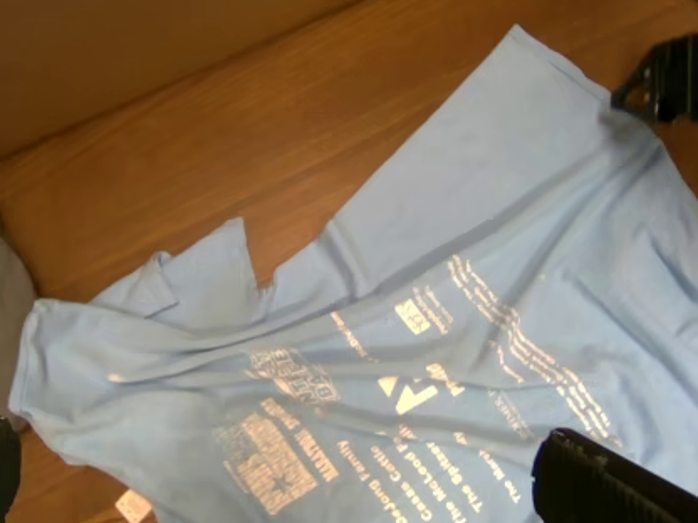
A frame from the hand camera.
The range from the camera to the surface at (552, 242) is 565 millimetres.
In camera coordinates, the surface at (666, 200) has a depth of 585 millimetres.
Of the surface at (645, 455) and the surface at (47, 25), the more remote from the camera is the surface at (645, 455).
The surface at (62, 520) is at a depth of 454 millimetres.
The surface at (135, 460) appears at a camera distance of 473 millimetres.
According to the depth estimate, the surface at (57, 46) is 446 millimetres from the camera.
